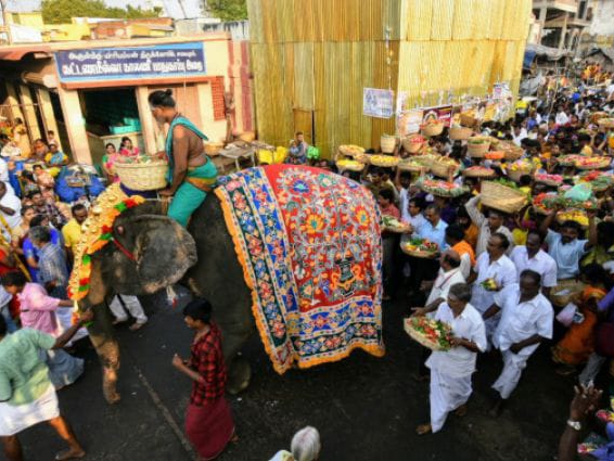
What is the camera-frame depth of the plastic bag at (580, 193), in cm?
570.7
